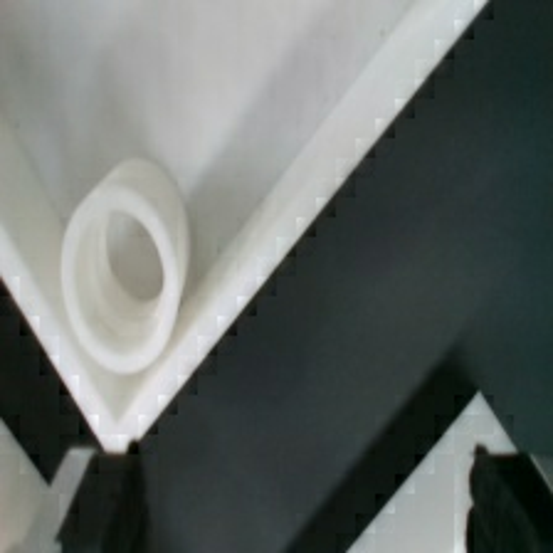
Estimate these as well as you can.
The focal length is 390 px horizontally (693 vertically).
Prompt: I'm checking: the point at column 270, row 344 further than 0.079 metres from the camera?
Response: Yes.

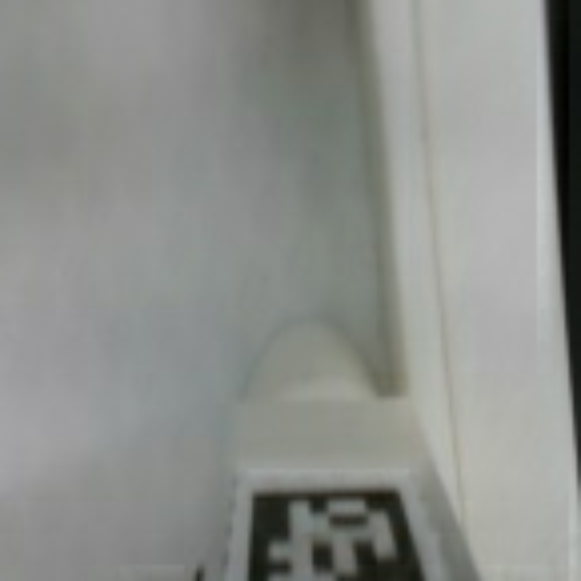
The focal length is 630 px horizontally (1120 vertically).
Prompt: I'm checking: the point at column 550, row 410 further than 0.07 metres from the camera?
Response: Yes.

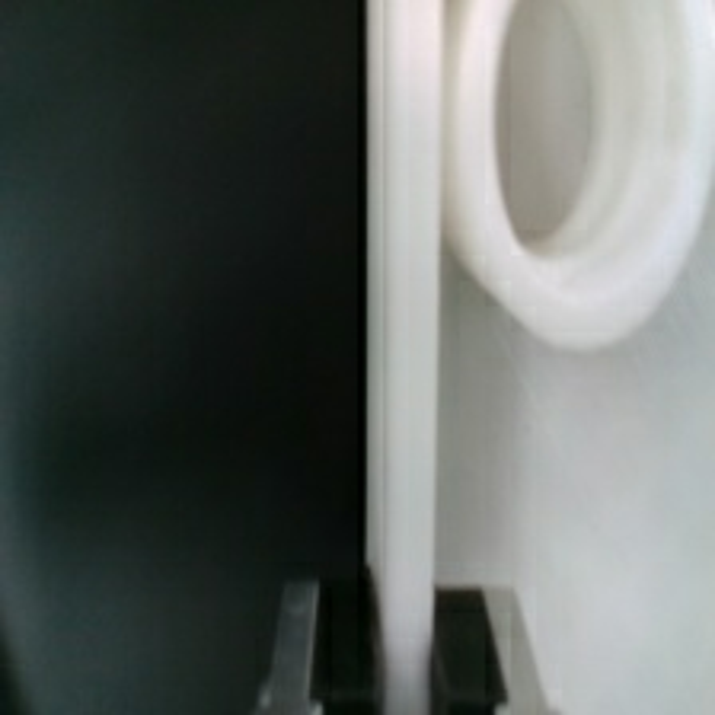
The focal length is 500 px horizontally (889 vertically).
Prompt: I'm checking: the point at column 183, row 432 further than 0.07 metres from the camera?
Response: Yes.

